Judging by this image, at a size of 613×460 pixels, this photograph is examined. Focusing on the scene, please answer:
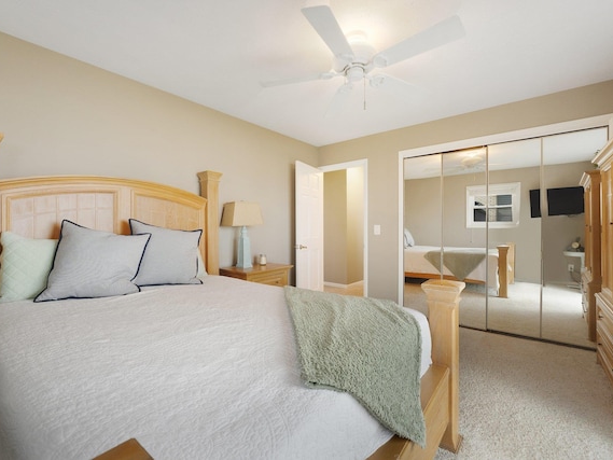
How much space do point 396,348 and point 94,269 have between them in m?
1.75

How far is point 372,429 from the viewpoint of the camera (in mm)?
870

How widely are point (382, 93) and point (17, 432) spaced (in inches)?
122

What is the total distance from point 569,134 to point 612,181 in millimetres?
989

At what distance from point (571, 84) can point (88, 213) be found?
13.7 feet

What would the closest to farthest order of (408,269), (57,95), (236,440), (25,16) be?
(236,440)
(25,16)
(57,95)
(408,269)

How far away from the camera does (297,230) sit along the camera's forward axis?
401 centimetres

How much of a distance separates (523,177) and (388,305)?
256cm

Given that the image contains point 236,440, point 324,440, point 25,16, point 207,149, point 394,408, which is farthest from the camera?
point 207,149

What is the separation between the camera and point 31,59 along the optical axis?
6.78 feet

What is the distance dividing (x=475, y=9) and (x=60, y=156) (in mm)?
2943

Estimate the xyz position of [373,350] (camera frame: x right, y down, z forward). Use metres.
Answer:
(0.23, 0.42, 1.05)

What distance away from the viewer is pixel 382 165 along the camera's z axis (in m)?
3.96

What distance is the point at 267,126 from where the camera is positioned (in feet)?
12.3

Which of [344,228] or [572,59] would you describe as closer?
[572,59]

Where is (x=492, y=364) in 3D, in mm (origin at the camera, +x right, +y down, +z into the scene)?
(1541, 1115, 2513)

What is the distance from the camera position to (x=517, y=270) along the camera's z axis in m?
3.16

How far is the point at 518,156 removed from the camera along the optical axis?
124 inches

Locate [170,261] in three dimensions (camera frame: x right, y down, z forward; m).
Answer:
(-0.99, 0.23, 2.17)

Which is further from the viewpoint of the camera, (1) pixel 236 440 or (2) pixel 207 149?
(2) pixel 207 149

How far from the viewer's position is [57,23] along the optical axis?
1.87 metres

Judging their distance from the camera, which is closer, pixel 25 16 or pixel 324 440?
pixel 324 440

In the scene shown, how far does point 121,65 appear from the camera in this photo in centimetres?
234
